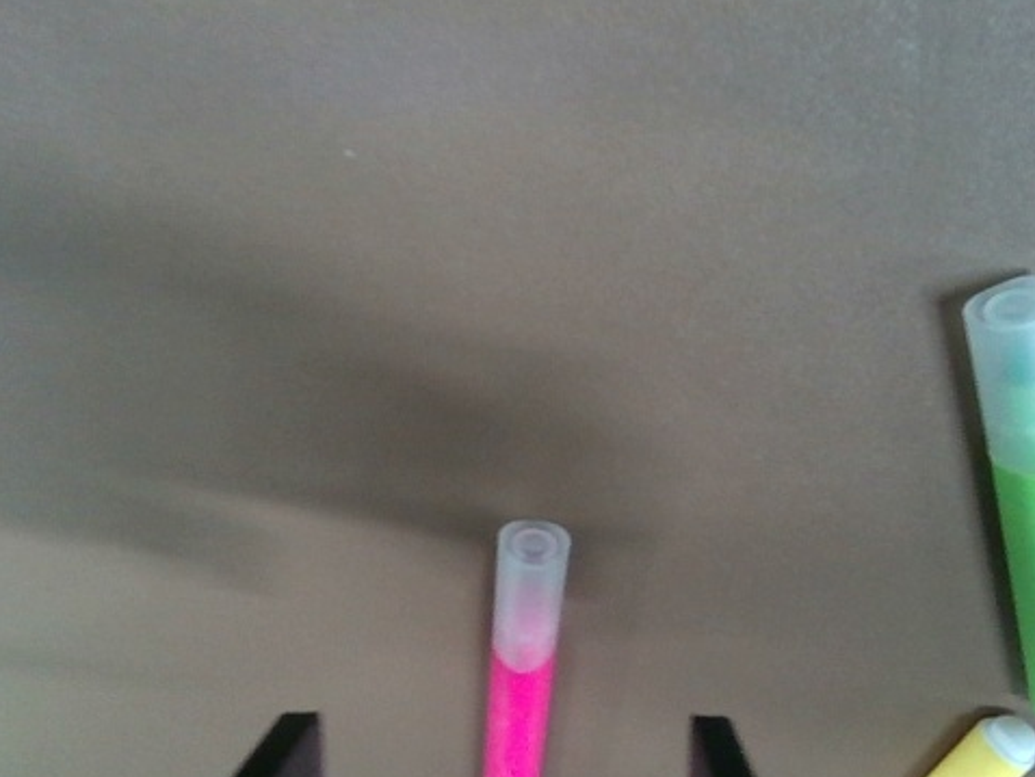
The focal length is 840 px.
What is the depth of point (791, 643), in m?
0.21
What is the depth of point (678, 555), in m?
0.19
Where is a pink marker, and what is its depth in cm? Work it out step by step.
Position in the image: (518, 747)
Endpoints: (489, 688), (553, 696)
Size in the image = √((553 − 489)² + (696 − 688)²) = 64 px
Real size ≈ 1.6 cm
Distance = focal length × real size / size in the image = 840 × 1.6 / 64 = 21.0 cm
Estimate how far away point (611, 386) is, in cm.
16.1
